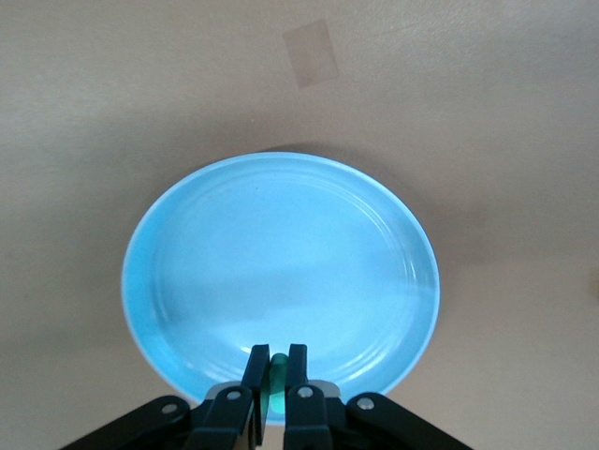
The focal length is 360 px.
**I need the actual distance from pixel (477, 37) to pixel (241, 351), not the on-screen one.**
About 247 mm

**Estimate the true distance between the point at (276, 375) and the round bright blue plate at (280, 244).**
About 98 mm

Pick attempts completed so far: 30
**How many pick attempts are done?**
30 attempts

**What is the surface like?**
Plain beige, fairly smooth

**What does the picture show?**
A black gripper holds a small teal object over the edge of a blue plate on a plain beige surface.

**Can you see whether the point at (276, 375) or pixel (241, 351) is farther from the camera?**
Pixel (241, 351)

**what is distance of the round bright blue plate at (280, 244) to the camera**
About 233 mm

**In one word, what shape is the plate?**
Round

